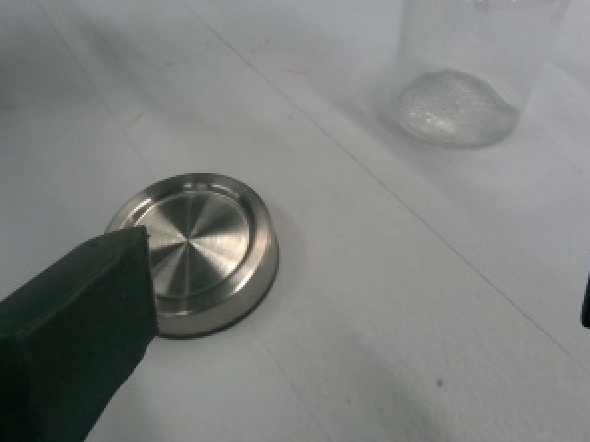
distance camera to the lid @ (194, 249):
7.1 in
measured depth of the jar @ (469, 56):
7.9 in
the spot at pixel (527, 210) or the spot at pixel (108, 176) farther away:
the spot at pixel (108, 176)
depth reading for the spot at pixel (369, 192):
8.5 in
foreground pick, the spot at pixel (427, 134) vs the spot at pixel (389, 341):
the spot at pixel (389, 341)
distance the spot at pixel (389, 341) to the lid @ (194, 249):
3.4 in
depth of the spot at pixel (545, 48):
8.0 in
